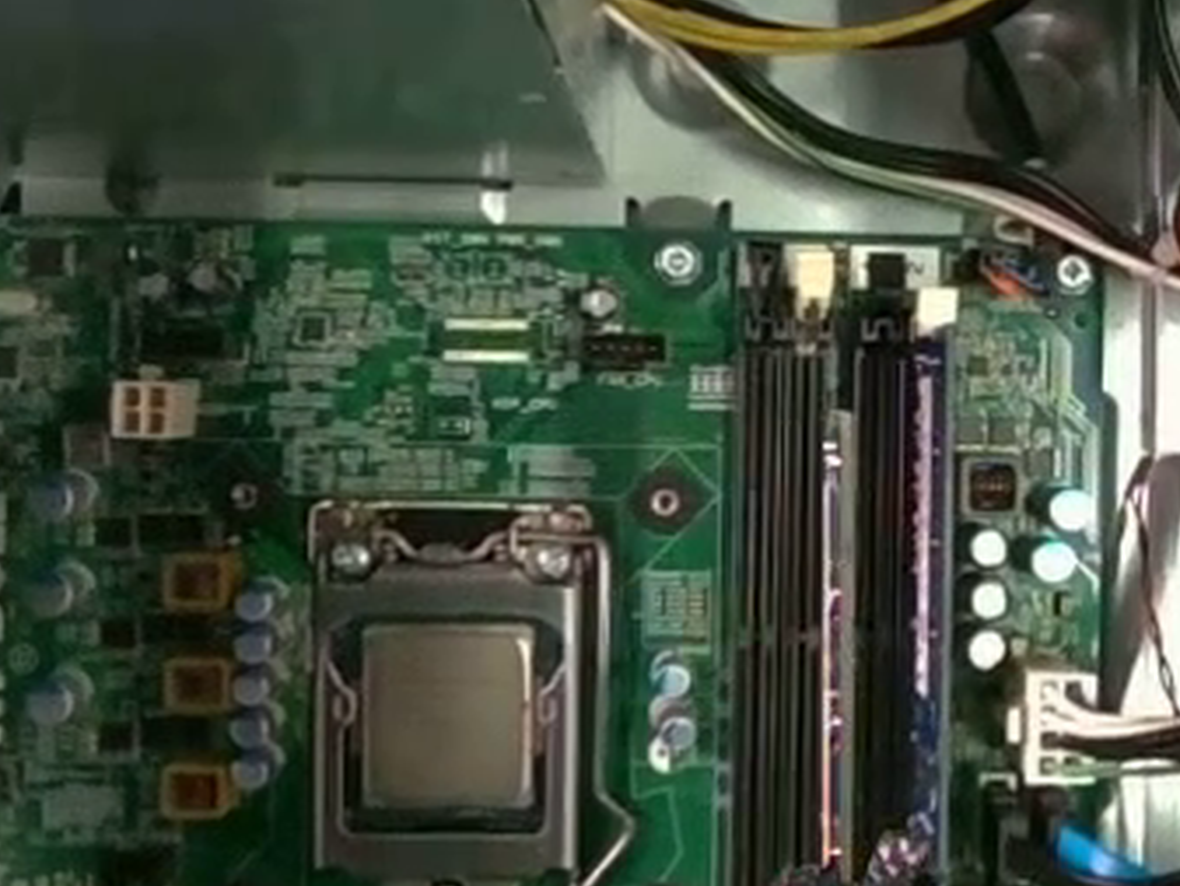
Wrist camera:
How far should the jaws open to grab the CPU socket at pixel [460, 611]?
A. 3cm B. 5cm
B.

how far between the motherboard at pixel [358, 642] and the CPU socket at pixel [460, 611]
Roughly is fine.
2cm

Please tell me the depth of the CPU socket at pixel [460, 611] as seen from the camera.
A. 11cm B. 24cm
B.

